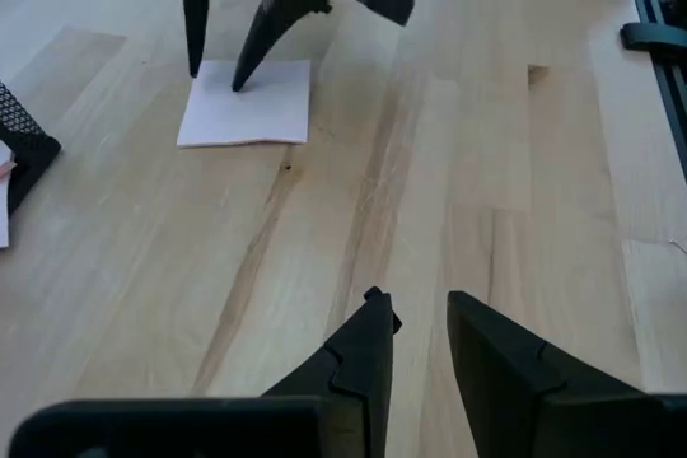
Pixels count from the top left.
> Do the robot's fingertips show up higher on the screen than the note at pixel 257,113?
No.
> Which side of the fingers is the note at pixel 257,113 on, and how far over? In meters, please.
0.085 m left.
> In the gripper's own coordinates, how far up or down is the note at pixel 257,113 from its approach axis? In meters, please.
0.038 m up.
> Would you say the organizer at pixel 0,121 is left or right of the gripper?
Left.
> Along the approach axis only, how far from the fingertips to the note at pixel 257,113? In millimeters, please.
Roughly 165 mm.
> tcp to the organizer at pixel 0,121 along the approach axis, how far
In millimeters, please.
Roughly 111 mm.
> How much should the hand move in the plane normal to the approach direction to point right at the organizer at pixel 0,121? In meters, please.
0.197 m left, 0.039 m up.
